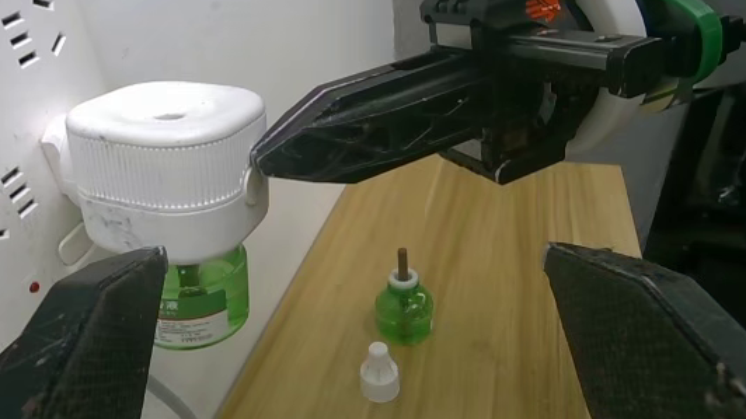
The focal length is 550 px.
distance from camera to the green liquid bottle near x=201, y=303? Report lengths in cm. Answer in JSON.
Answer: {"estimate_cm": 17.3}
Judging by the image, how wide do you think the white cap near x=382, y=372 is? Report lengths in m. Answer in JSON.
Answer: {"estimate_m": 0.026}
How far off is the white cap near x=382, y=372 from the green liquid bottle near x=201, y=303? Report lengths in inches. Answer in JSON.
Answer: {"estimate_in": 8.6}
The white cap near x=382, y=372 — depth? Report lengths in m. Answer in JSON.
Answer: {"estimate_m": 0.361}
